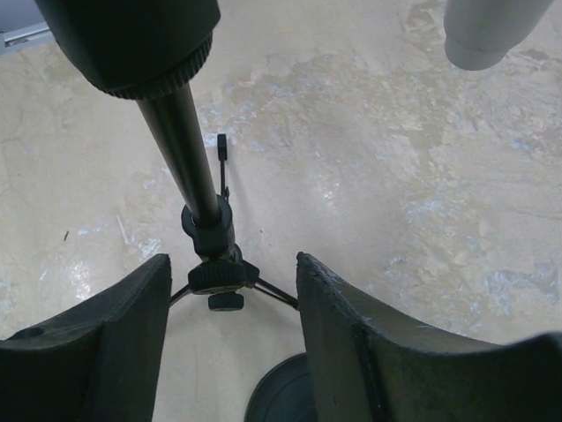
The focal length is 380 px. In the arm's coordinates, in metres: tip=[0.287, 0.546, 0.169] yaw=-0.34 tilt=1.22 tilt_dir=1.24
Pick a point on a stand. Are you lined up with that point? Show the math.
Stand: pixel (195, 166)
Spot straight below the gripper: (231, 283)
Error right in the picture ≈ -0.007 m
Error up in the picture ≈ 0.013 m
Picture right, in the arm's axes = (cos(yaw), sin(yaw)) = (cos(-0.34), sin(-0.34)) = (0.943, -0.333)
Picture up, in the arm's axes = (-sin(yaw), cos(yaw)) = (0.333, 0.943)
Move = error right × picture right + error up × picture up = -0.007 × (0.943, -0.333) + 0.013 × (0.333, 0.943) = (-0.002, 0.015) m
Goal = tip + move = (0.287, 0.546) + (-0.002, 0.015) = (0.285, 0.561) m
Length of the move = √((-0.002)² + 0.015²) = 0.015 m
Lined up (within 0.02 m)? 0.015 < 0.02, so yes
